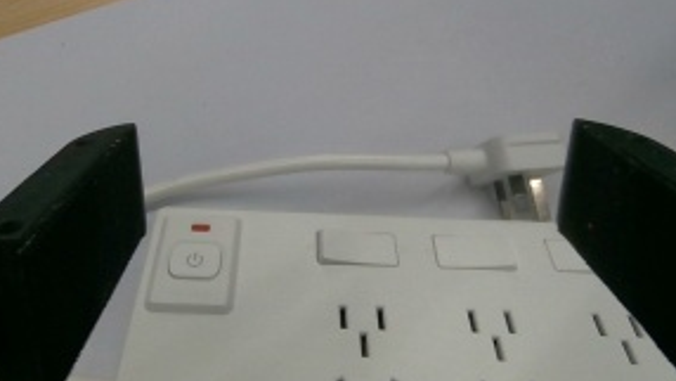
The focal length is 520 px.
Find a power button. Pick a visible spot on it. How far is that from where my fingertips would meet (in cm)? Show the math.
Where the fingertips would meet: pixel (339, 152), depth ≈ 11.4 cm
Power button: pixel (195, 261), depth ≈ 17.9 cm
Forward = object depth − fingertip depth = 17.9 − 11.4 = 6.5 cm
Right of the fingertips ≈ -4.5 cm
Down from the fingertips ≈ 4.2 cm
Straight-line distance = √(forward² + right² + down²) = √(6.5² + (-4.5)² + 4.2²) = 9.0 cm
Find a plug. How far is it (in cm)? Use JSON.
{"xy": [516, 164], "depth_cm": 21.6}
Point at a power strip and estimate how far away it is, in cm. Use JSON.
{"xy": [386, 306], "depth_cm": 17.4}
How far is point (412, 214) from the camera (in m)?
0.234
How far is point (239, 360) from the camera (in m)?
0.159
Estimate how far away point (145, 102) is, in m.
0.275
